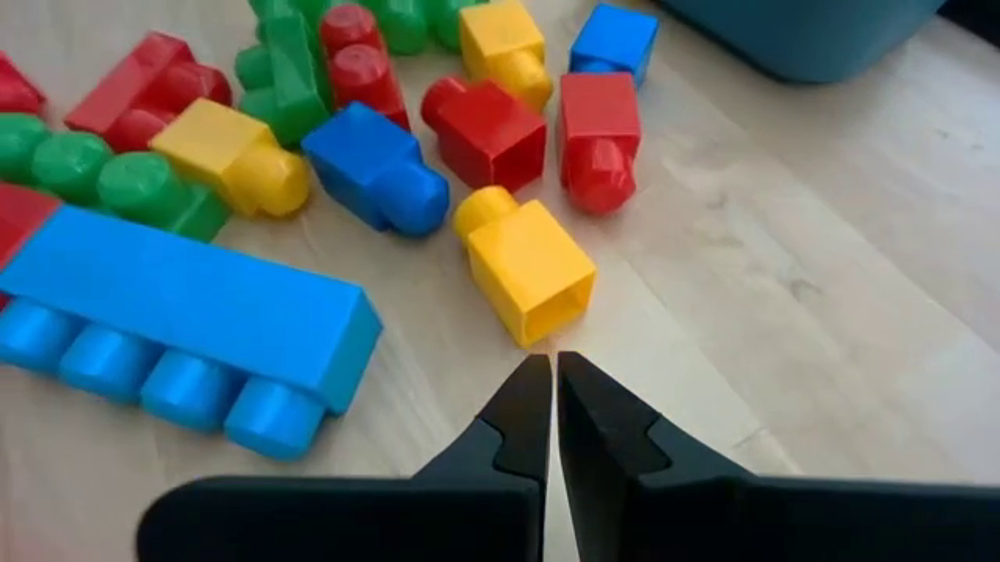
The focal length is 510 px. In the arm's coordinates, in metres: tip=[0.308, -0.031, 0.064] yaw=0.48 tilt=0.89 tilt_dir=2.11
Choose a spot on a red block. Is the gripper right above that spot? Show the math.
Red block: pixel (599, 135)
Going straight down, the gripper lands at: (551, 447)
Error right in the image ≈ 0.025 m
Error up in the image ≈ 0.115 m
Image right, in the arm's axes = (cos(yaw), sin(yaw)) = (cos(0.48), sin(0.48)) = (0.887, 0.462)
Image up, in the arm's axes = (-sin(yaw), cos(yaw)) = (-0.462, 0.887)
Move = error right × image right + error up × image up = 0.025 × (0.887, 0.462) + 0.115 × (-0.462, 0.887) = (-0.031, 0.114) m
Goal = tip + move = (0.308, -0.031) + (-0.031, 0.114) = (0.277, 0.083) m
Distance to move = √((-0.031)² + 0.114²) = 0.118 m
Lined up (within 0.02 m)? 0.118 ≥ 0.02, so no
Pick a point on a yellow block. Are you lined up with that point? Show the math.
Yellow block: pixel (224, 153)
Going straight down, the gripper lands at: (551, 447)
Error right in the image ≈ -0.126 m
Error up in the image ≈ 0.109 m
Image right, in the arm's axes = (cos(yaw), sin(yaw)) = (cos(0.48), sin(0.48)) = (0.887, 0.462)
Image up, in the arm's axes = (-sin(yaw), cos(yaw)) = (-0.462, 0.887)
Move = error right × image right + error up × image up = -0.126 × (0.887, 0.462) + 0.109 × (-0.462, 0.887) = (-0.162, 0.038) m
Goal = tip + move = (0.308, -0.031) + (-0.162, 0.038) = (0.146, 0.007) m
Distance to move = √((-0.162)² + 0.038²) = 0.166 m
Lined up (within 0.02 m)? 0.166 ≥ 0.02, so no
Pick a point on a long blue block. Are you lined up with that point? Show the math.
Long blue block: pixel (175, 325)
Going straight down, the gripper lands at: (551, 447)
Error right in the image ≈ -0.121 m
Error up in the image ≈ 0.032 m
Image right, in the arm's axes = (cos(yaw), sin(yaw)) = (cos(0.48), sin(0.48)) = (0.887, 0.462)
Image up, in the arm's axes = (-sin(yaw), cos(yaw)) = (-0.462, 0.887)
Move = error right × image right + error up × image up = -0.121 × (0.887, 0.462) + 0.032 × (-0.462, 0.887) = (-0.122, -0.028) m
Goal = tip + move = (0.308, -0.031) + (-0.122, -0.028) = (0.186, -0.059) m
Distance to move = √((-0.122)² + (-0.028)²) = 0.125 m
Lined up (within 0.02 m)? 0.125 ≥ 0.02, so no
